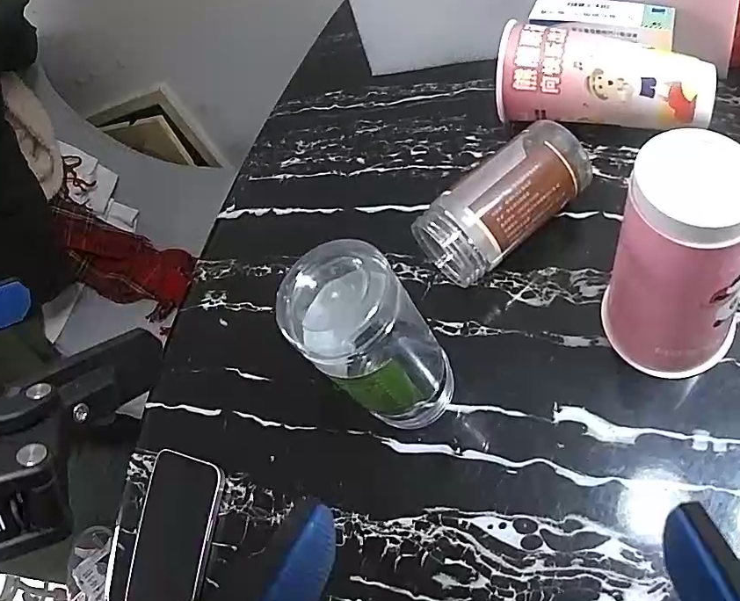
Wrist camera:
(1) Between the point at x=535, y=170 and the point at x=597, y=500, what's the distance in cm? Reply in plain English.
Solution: They're about 20.9 cm apart.
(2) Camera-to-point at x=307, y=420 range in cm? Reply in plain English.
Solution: About 36.8 cm from the camera.
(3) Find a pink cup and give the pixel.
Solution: x=682, y=260
